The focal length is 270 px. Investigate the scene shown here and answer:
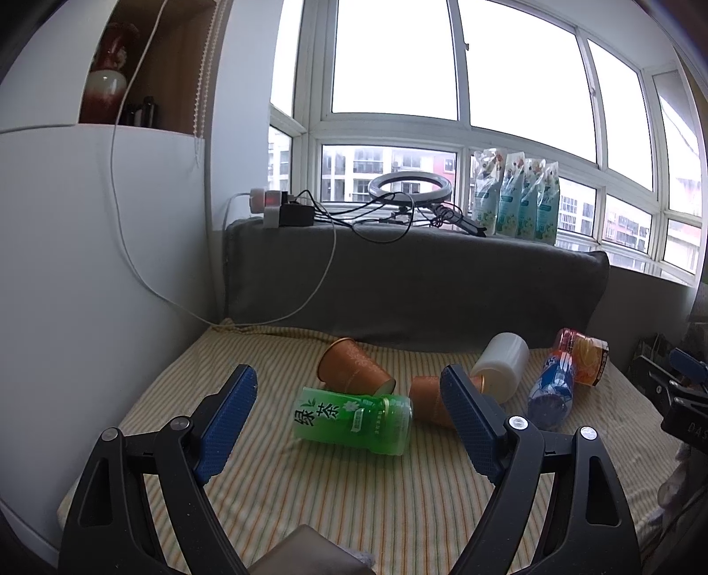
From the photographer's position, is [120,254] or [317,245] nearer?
[120,254]

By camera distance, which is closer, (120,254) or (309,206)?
(120,254)

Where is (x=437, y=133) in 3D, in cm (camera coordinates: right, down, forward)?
(40.2, -73.3, 104.1)

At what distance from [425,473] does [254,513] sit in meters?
0.175

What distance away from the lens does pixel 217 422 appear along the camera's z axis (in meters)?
0.074

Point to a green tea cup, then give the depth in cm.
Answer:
(354, 420), 24.5 cm

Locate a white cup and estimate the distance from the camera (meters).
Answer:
(502,361), 0.304 meters

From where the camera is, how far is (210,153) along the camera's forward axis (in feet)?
1.523

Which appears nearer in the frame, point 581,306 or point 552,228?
point 581,306

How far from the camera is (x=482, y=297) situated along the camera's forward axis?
475 mm

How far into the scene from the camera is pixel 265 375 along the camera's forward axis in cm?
38.2

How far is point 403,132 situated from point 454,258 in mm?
896

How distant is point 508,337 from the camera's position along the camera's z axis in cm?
35.4

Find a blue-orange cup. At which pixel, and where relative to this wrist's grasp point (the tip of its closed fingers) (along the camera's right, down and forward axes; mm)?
(553,389), offset (252, 83, 120)

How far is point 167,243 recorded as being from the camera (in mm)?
400

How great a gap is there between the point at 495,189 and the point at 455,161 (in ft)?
2.217

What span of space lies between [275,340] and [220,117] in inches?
19.70

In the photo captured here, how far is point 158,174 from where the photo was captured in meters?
0.344

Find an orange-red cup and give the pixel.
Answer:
(584, 356)

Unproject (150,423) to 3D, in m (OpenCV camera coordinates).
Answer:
(-0.257, 0.167, 0.251)

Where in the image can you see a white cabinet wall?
(89, 266)

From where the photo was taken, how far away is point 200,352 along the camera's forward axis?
417 millimetres
